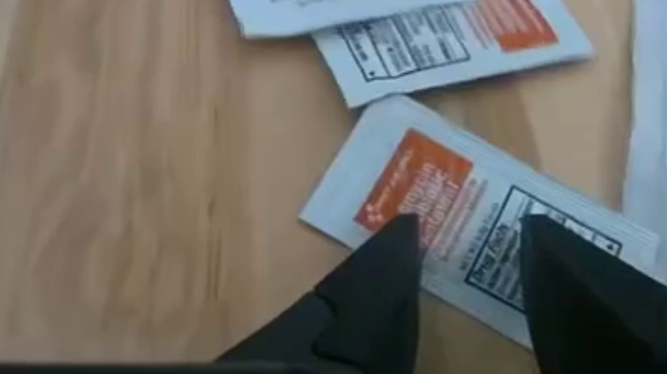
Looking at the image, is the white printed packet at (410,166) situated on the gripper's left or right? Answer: Left.
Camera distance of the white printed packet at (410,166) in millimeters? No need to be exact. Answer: 116mm.
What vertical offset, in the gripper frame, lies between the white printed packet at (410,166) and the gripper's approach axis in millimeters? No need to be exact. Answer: 11mm up.
